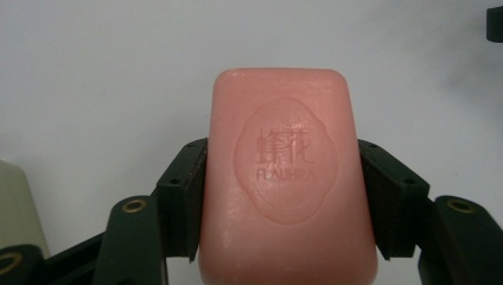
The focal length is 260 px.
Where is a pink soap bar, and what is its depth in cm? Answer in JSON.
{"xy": [287, 234], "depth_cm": 6.9}
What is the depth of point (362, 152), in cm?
8.6
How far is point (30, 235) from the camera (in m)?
0.135
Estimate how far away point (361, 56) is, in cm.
21.6
